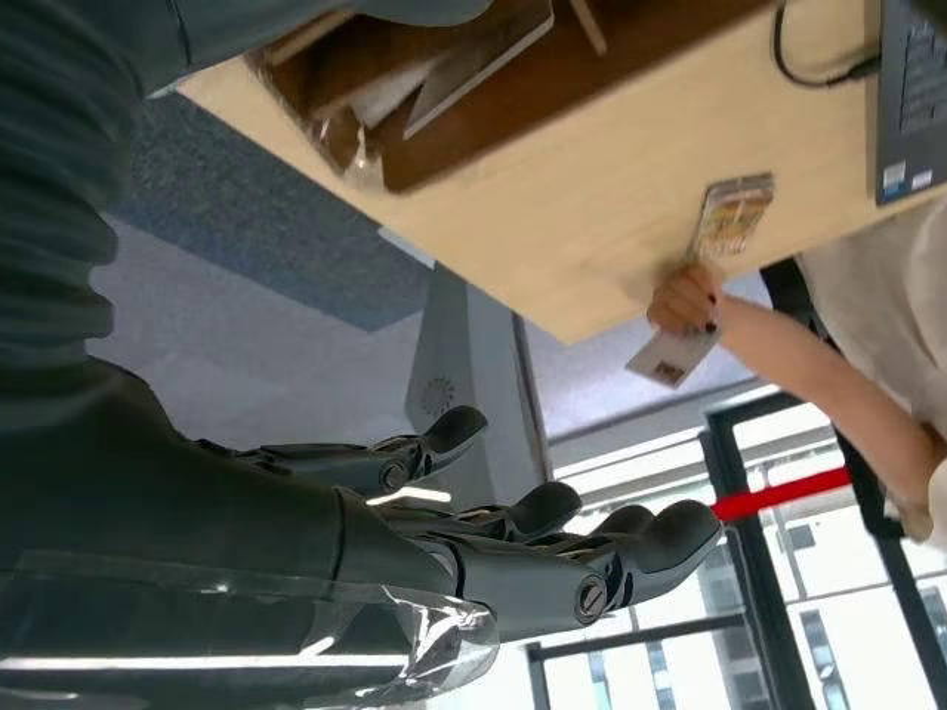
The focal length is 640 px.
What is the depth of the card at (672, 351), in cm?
60.3
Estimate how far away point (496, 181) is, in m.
0.46
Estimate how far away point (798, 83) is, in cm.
40.4
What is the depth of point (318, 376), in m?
2.45
